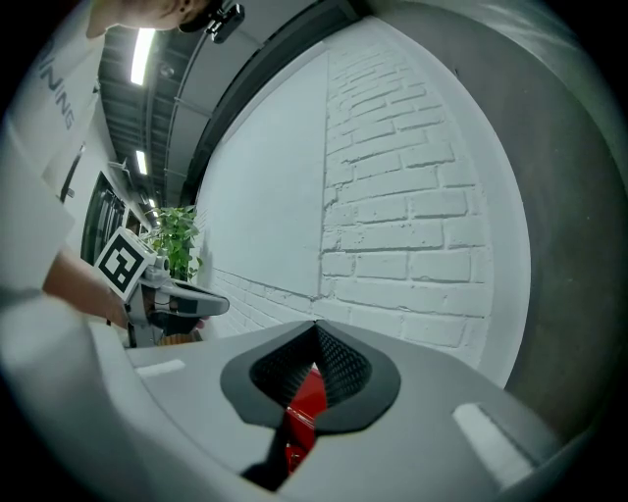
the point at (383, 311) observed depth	287 millimetres
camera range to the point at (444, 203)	229 millimetres
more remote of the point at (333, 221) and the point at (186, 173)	The point at (186, 173)
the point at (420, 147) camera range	259 millimetres
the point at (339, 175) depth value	395 millimetres
